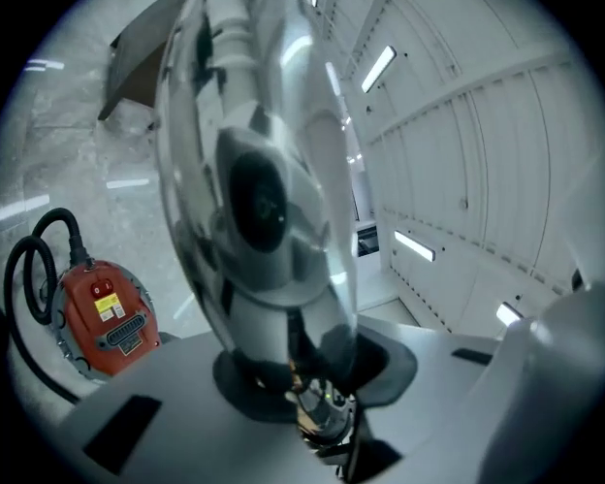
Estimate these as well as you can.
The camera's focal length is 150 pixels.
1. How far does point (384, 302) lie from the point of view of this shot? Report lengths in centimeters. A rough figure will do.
approximately 347 cm
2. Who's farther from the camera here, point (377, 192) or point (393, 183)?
point (377, 192)
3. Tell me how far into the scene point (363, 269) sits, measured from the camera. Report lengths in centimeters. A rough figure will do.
approximately 481 cm
